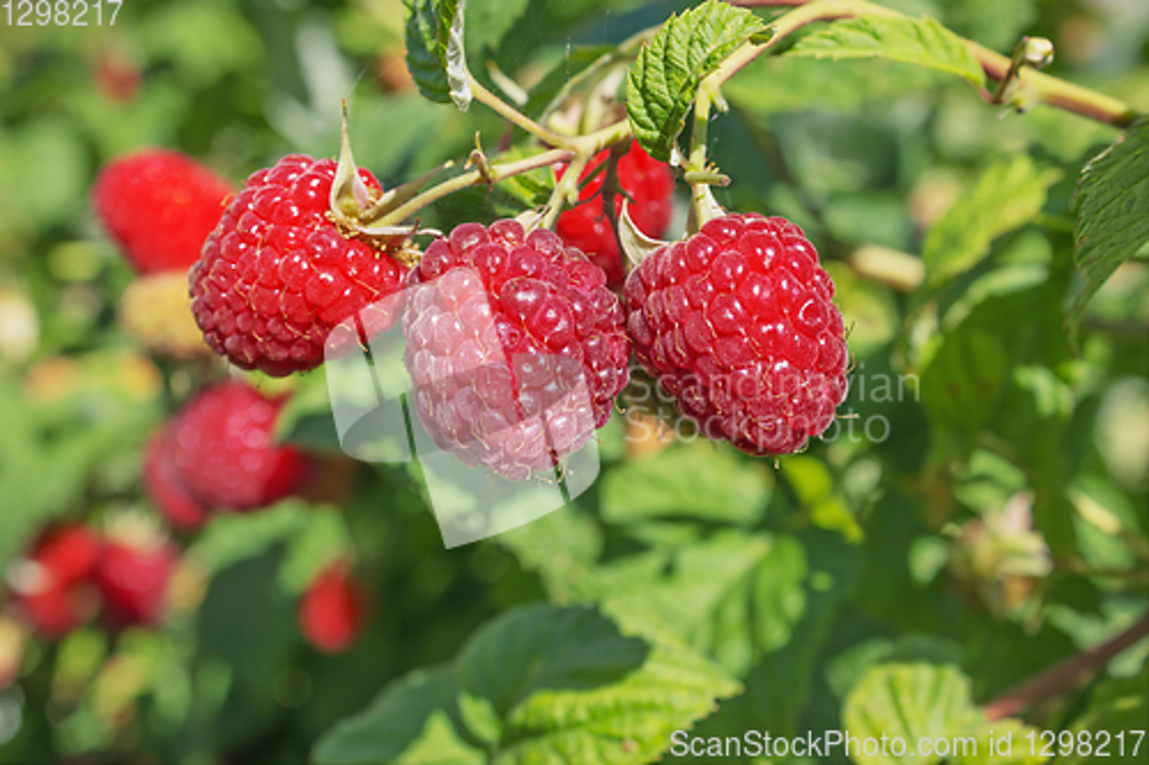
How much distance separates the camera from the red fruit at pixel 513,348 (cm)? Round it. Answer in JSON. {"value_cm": 11}
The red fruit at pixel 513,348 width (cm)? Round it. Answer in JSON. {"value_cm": 2}
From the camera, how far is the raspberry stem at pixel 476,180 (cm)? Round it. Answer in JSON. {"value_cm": 11}
